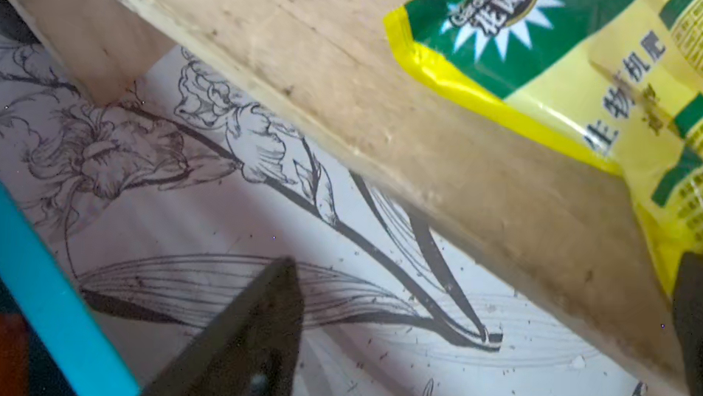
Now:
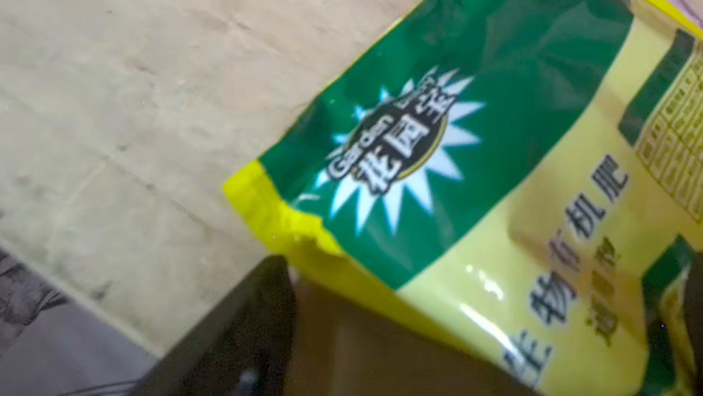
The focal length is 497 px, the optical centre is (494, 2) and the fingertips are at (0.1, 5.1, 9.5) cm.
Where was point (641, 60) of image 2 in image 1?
out of view
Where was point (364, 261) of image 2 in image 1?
[478, 81]
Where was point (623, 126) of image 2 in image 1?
[662, 15]
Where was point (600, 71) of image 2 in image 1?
out of view
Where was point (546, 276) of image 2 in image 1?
[615, 89]
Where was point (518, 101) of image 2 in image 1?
out of view
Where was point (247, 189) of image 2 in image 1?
[397, 24]
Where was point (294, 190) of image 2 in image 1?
[424, 34]
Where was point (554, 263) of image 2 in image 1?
[619, 84]
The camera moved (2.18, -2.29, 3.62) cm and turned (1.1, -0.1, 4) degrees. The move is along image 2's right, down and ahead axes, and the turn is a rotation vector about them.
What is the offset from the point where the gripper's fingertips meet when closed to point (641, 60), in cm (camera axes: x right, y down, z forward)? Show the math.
Same point in image 1: out of view, so can't triangulate
Depth ≈ 12.3 cm
Right of the camera = (x - centre x) * depth / focal length = (641 - 494) * 12.3 / 497 = 3.6 cm
Down from the camera = (y - centre y) * depth / focal length = (60 - 2) * 12.3 / 497 = 1.4 cm
Offset = (right, down, depth) - fingertips = (3.6, 1.4, 12.3) - (0.1, 5.1, 9.5) = (3.5, -3.7, 2.8) cm
Between the fingers? no
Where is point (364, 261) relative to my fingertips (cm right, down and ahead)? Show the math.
Same point in image 1: (478, 81)
Lens distortion: small
With the camera's turn undone = (478, 81) rotated by (-1.1, 0.1, -4) degrees = (485, 92)
Parallax in y = 92 - 261 = -169 px
Pixels from centre = 92 - 2 = 90 px
Depth = (focal length * move down - pixels from centre * move ahead) / parallax = (497 * (-2.29) - 90 * 3.62) / (-169) = (-1138.13 - 325.8) / (-169) = -1463.93 / (-169) = 8.7 cm
Right of the camera ≈ -2.3 cm
Down from the camera ≈ 4.2 cm
Offset = (right, down, depth) - fingertips = (-2.3, 4.2, 8.7) - (0.1, 5.1, 9.5) = (-2.4, -0.9, -0.8) cm
Between the fingers? maybe
